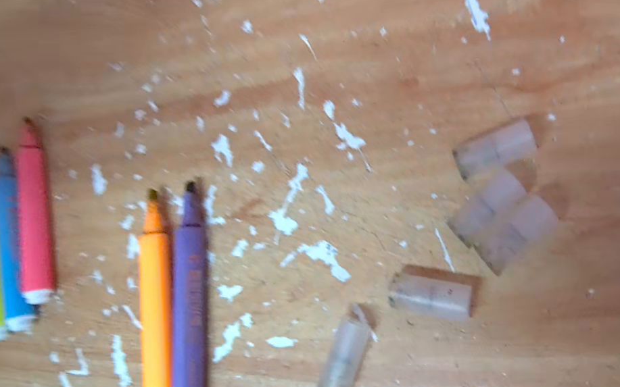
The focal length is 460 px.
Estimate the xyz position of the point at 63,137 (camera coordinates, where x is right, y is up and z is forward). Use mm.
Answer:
(-169, 38, 343)

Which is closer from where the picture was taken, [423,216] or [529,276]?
[529,276]

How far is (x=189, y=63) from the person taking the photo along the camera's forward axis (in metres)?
0.302

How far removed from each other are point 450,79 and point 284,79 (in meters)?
0.097

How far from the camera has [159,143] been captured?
302 millimetres

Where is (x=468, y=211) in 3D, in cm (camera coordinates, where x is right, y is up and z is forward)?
(7.3, -0.8, 19.9)

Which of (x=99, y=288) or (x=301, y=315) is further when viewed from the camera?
(x=99, y=288)

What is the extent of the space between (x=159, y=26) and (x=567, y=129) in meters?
0.263

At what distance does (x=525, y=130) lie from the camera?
191 mm

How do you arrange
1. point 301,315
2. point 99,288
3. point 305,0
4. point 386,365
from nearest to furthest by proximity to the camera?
1. point 386,365
2. point 301,315
3. point 305,0
4. point 99,288

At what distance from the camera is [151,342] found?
0.261 metres

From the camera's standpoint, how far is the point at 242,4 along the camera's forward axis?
29.1 cm

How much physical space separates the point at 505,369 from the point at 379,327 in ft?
0.195

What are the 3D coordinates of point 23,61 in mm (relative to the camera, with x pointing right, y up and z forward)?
(-216, 97, 378)

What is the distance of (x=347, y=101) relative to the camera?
247 mm

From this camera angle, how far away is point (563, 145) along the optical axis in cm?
19.3

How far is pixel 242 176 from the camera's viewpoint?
0.885 ft

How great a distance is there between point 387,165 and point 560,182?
83 mm

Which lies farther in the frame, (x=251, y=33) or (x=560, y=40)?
(x=251, y=33)

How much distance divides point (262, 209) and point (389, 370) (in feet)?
0.343

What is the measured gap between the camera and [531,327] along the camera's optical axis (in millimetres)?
189

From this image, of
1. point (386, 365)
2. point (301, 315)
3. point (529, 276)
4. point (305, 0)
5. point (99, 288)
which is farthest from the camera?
point (99, 288)

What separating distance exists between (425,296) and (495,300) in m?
0.031
